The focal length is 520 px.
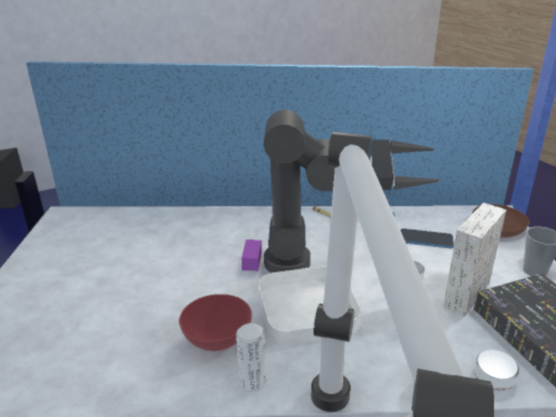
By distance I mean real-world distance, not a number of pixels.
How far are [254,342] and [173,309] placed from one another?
13.88 inches

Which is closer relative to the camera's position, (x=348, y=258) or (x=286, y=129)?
(x=348, y=258)

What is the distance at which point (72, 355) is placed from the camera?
1.141 m

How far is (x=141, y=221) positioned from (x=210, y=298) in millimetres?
521

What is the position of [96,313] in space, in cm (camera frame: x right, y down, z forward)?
(-42.0, 24.5, 125.7)

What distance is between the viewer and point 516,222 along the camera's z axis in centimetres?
155.8

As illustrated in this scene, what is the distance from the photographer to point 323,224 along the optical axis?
1600mm

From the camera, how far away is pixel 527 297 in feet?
3.900

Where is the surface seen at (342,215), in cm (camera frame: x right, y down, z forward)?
(10.6, 1.2, 85.5)

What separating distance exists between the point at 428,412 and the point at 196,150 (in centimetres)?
138.6

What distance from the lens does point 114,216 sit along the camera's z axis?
1.657 m

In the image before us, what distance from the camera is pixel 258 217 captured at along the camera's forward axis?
64.57 inches

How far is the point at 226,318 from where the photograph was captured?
3.971 ft

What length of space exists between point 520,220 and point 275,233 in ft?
2.572

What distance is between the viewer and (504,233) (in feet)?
4.809

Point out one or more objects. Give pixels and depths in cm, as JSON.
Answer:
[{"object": "tray", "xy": [296, 305], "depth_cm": 126.3}, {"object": "bowl", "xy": [214, 321], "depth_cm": 120.9}, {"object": "cup", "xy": [540, 252], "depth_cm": 129.8}]
